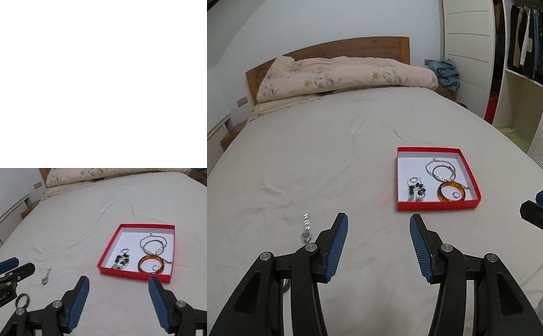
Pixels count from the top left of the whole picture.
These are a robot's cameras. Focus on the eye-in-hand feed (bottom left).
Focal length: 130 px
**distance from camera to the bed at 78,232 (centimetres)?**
61.0

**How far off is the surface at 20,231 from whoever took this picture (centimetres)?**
94.5

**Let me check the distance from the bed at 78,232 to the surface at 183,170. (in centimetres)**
118.1

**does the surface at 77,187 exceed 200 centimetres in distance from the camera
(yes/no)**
No.

